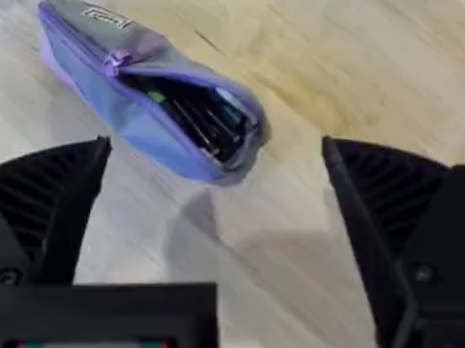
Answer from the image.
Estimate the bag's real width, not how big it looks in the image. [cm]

8.7 cm

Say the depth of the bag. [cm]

37.7 cm

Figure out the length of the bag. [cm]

20.9 cm

